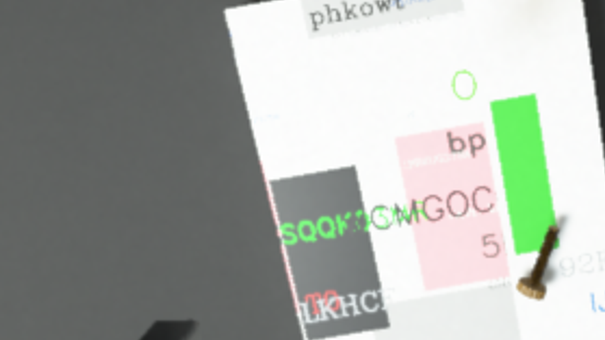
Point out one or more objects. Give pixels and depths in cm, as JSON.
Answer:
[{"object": "book", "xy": [441, 200], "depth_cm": 25.2}, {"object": "bolt", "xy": [538, 269], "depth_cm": 24.4}]

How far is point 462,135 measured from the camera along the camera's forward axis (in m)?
0.244

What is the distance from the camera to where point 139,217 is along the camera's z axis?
0.298m

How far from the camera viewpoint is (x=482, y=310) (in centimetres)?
26.1

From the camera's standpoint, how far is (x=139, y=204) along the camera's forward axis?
29.6 centimetres

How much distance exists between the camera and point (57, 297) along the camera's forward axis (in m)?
0.314

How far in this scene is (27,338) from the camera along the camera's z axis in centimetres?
32.2
